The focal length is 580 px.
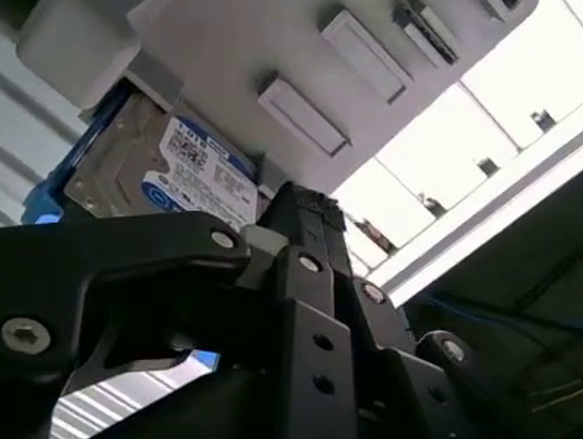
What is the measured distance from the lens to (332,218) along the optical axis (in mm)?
162

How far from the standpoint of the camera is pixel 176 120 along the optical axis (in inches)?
11.74

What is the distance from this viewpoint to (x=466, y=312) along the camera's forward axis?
1390 millimetres

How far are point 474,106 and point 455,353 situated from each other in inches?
10.02

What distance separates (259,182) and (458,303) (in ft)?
3.824

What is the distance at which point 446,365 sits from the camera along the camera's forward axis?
11.1 centimetres

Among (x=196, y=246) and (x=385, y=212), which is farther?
(x=385, y=212)

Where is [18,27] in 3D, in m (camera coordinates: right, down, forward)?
(-0.130, -0.091, 0.274)

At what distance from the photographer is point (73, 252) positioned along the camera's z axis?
86 mm

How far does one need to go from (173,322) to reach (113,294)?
17mm

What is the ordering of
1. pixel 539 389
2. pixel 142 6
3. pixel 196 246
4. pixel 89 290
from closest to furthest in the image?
1. pixel 89 290
2. pixel 196 246
3. pixel 142 6
4. pixel 539 389

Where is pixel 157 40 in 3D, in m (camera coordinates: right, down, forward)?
(-0.072, -0.095, 0.311)

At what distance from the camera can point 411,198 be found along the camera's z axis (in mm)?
370

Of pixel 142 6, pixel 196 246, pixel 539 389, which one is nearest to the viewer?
pixel 196 246

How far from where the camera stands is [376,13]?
12.07 inches

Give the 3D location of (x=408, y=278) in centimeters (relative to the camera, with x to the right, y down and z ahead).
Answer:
(8.0, 4.1, 40.0)

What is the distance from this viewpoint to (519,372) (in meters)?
1.504

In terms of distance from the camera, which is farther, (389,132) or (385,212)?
(385,212)

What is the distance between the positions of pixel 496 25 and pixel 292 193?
0.662 feet

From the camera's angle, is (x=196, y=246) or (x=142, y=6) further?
(x=142, y=6)

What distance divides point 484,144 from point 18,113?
0.906 ft

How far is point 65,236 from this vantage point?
0.290 ft

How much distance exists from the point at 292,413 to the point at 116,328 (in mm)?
41
